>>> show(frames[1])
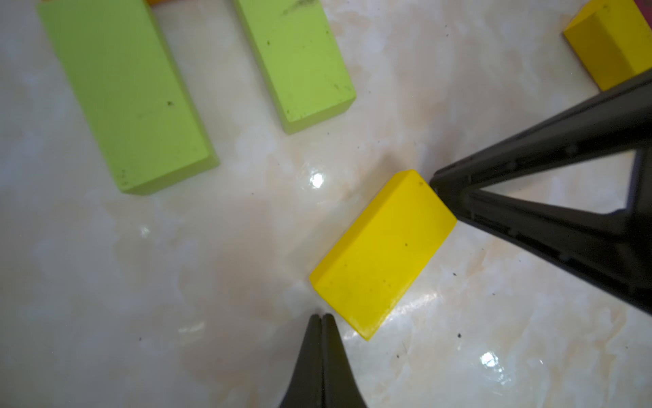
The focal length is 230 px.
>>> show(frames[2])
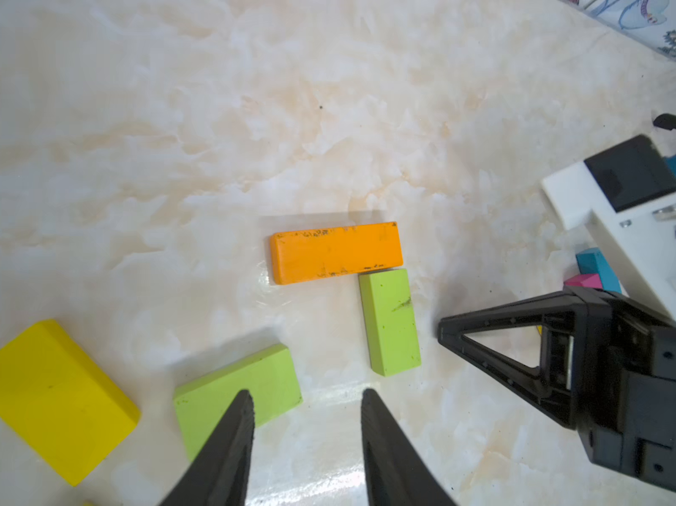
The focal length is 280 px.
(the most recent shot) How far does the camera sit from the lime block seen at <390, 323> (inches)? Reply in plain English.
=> The estimated depth of the lime block seen at <390, 323> from the camera is 7.3 in.
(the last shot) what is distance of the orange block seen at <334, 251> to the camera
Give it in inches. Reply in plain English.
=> The distance from the camera to the orange block seen at <334, 251> is 6.8 in.
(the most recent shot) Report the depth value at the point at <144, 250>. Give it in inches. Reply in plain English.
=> The estimated depth of the point at <144, 250> from the camera is 5.5 in.
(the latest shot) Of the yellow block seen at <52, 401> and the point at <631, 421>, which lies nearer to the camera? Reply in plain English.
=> Of the yellow block seen at <52, 401> and the point at <631, 421>, the one in front from the camera's view is the yellow block seen at <52, 401>.
